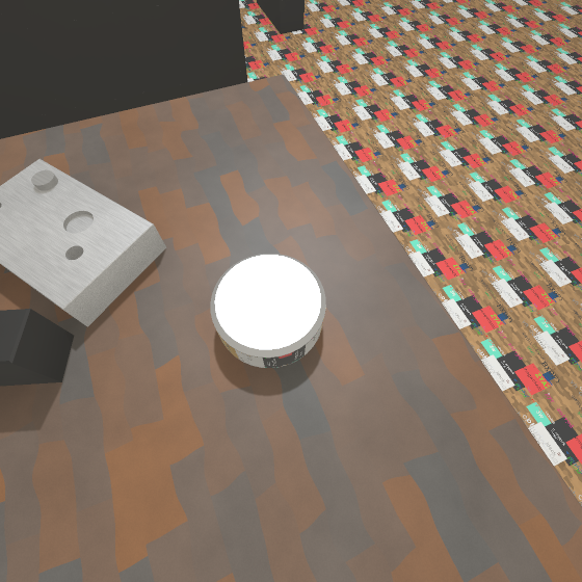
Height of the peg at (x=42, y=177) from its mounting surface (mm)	6 millimetres
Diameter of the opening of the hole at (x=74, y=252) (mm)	14 millimetres
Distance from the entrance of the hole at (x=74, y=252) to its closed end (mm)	12 millimetres
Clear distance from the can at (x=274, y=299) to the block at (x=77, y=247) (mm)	77 millimetres
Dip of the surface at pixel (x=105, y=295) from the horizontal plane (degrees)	90 degrees
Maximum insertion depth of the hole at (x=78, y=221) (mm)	5 millimetres
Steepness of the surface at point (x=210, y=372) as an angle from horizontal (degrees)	0 degrees
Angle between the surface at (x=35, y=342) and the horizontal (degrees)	90 degrees
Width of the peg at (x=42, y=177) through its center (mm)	19 millimetres
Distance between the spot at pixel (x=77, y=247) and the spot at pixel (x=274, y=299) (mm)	167 millimetres
